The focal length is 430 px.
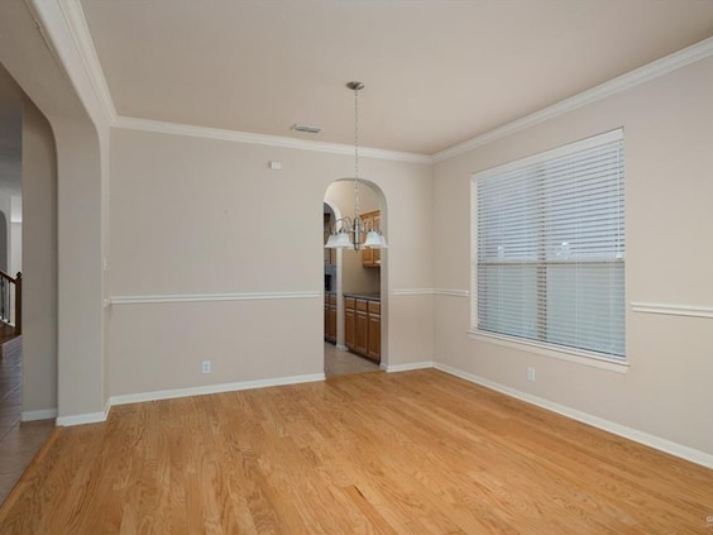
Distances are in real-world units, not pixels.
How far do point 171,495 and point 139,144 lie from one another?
3.30 meters

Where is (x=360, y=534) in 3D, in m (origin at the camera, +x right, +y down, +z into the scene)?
(0.02, 1.31, 2.14)

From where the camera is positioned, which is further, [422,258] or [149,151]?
[422,258]

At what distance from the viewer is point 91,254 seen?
149 inches

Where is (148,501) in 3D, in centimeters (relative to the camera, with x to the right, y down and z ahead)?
(-117, 132, 251)

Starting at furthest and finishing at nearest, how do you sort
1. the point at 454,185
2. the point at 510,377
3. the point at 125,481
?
1. the point at 454,185
2. the point at 510,377
3. the point at 125,481

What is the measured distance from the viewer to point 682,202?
290 cm

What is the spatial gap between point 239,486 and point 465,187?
3.90 m

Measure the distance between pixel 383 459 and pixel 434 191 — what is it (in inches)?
146

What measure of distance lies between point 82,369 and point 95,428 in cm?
49

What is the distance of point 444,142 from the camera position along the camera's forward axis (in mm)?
5060

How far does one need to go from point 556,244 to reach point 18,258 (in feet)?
46.5

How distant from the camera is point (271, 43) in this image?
111 inches

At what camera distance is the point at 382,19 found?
253cm

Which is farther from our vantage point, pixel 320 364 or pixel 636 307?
pixel 320 364

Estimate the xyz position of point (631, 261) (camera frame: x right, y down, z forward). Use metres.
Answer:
(2.10, -0.05, 3.22)

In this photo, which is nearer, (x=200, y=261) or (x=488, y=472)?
(x=488, y=472)

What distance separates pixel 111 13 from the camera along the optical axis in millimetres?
2523

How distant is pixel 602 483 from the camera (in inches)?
101

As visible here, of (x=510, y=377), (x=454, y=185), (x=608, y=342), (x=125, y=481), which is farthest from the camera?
(x=454, y=185)

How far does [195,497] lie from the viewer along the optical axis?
100 inches

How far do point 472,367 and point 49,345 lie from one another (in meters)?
4.16

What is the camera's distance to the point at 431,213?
5.74 m
